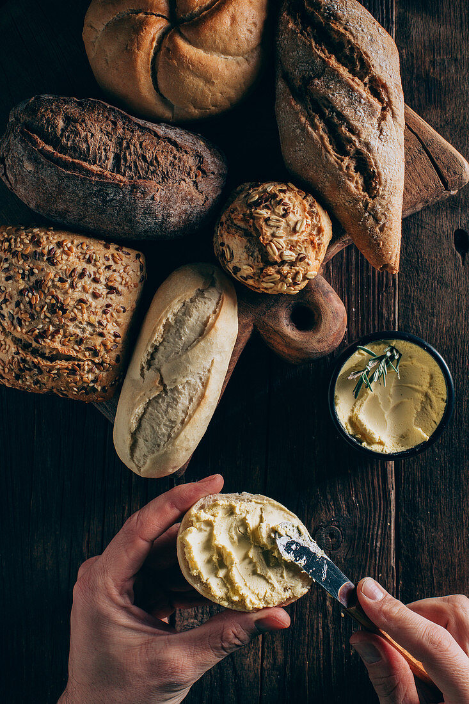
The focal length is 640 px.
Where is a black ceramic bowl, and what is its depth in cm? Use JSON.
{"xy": [391, 337], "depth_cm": 46.6}
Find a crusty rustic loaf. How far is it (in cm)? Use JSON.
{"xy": [175, 370], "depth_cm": 43.0}
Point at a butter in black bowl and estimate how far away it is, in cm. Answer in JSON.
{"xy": [391, 395], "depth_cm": 48.0}
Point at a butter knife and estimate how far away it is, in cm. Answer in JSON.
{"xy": [338, 588], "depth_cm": 40.8}
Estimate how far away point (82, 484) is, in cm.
52.9
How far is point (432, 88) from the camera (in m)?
0.521
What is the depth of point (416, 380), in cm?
47.7
